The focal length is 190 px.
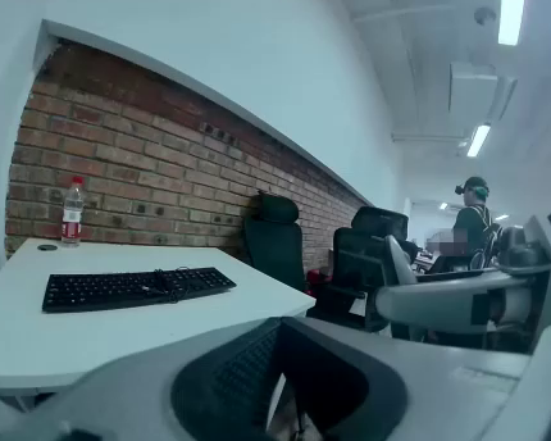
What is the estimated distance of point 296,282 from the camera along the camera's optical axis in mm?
1123

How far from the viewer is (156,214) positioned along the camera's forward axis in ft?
2.41

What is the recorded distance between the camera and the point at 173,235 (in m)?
0.80

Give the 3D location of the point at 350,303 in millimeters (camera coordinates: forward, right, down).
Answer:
(1106, 469, 516)

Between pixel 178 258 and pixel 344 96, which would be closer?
pixel 178 258

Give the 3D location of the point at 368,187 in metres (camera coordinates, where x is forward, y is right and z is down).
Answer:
(2.247, 1.146, -0.410)

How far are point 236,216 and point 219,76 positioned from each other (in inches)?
26.55

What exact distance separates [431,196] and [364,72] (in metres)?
2.91

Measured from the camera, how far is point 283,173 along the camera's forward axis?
1.27 m

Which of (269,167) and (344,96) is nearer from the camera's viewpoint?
(269,167)

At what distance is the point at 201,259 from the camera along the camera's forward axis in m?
0.73

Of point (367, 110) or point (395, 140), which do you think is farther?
point (395, 140)

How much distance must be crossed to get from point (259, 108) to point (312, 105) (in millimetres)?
472

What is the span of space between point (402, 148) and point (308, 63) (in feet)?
10.88

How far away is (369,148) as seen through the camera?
2097 millimetres

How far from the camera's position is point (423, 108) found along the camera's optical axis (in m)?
2.31

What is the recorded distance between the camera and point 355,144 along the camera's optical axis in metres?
1.74

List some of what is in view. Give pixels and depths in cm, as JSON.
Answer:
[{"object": "keyboard", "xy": [136, 286], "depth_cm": 35.8}]
